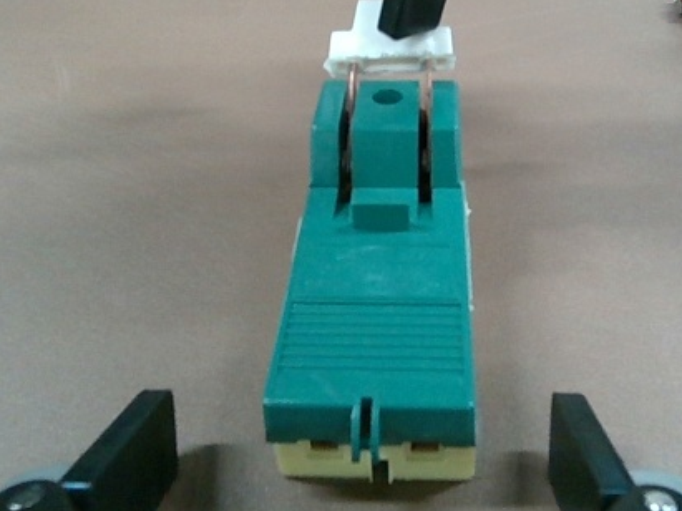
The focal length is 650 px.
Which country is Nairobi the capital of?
Kenya
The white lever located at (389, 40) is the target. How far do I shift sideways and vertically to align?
0.6 cm to the right, 10.6 cm up
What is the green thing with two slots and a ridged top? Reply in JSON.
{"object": "knife switch"}
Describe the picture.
A green and cream knife switch with a white and black handle part lies on a plain brownish surface, with two black gripper fingers at the bottom edges.
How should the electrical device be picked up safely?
Make sure it is disconnected from power, then grip it by the sides of its plastic body, away from the metal blades.
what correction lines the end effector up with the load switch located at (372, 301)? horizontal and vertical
0.4 cm to the right, 3.8 cm up
